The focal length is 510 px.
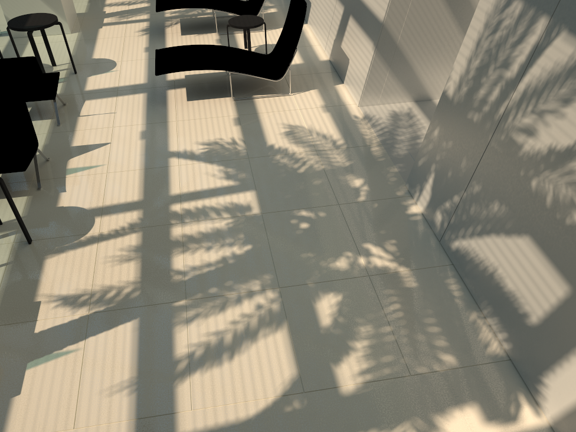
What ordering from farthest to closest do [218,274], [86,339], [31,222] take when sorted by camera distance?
[31,222]
[218,274]
[86,339]

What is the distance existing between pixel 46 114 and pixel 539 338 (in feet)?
22.0

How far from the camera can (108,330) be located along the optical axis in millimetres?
4154

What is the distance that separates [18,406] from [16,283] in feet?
4.58

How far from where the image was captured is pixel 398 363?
3.82m

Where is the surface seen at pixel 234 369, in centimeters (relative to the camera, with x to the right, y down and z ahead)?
(-41, 116, 380)

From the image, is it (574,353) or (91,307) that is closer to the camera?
(574,353)

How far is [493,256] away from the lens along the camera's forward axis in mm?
4178

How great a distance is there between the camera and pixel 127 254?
493 cm

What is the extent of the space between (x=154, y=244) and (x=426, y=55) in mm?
4397

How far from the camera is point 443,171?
5.07m

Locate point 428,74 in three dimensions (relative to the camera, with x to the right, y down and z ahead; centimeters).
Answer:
(187, -185, 729)

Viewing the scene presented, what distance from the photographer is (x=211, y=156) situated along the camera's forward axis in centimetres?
638

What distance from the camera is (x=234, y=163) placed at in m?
6.24

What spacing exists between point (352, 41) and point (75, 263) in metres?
5.01

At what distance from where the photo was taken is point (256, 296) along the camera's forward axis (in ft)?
14.6

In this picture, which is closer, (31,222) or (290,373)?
(290,373)

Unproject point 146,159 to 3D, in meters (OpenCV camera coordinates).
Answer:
(-1.68, -0.66, 6.36)

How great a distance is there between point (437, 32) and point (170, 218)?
4.18 metres

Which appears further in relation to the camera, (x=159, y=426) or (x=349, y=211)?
(x=349, y=211)

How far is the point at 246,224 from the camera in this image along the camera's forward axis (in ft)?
17.3

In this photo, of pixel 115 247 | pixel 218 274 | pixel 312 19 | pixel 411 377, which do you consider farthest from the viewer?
pixel 312 19

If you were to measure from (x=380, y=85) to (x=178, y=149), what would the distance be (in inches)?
111
